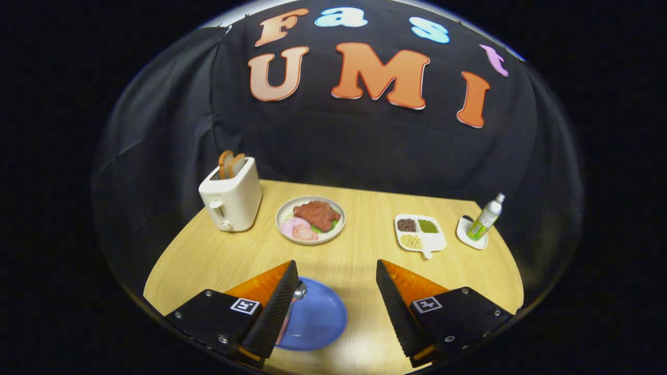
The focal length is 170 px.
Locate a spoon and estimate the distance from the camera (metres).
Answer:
[300,293], 0.277 metres

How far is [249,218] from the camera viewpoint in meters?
0.433

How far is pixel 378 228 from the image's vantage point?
0.484 m

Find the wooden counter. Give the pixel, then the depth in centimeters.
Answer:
(365, 255), 39.3 centimeters

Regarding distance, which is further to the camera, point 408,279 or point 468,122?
point 468,122

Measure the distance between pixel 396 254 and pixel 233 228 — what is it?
44.8 cm

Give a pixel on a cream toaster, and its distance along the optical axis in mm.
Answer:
(232, 201), 368 mm

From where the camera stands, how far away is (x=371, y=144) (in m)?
0.631

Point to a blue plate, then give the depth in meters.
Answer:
(317,321), 0.229 meters

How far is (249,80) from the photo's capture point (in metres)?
0.513

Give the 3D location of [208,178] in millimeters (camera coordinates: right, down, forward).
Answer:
(-368, -53, 385)

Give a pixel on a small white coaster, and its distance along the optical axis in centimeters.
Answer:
(461, 234), 43.0 centimeters

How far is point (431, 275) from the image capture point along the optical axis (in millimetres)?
324

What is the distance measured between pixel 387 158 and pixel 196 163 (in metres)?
0.918

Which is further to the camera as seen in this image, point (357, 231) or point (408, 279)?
point (357, 231)

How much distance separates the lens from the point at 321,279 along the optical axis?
1.084 feet

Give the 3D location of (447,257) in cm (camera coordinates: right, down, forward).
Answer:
(29.8, 19.6, 36.3)

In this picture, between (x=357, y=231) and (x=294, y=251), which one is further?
(x=357, y=231)

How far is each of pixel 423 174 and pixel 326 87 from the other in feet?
1.845

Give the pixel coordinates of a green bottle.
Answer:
(484,217)

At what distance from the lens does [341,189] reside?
0.690 m

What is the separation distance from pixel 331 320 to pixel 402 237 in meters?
0.302

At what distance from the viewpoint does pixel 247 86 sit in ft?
1.741
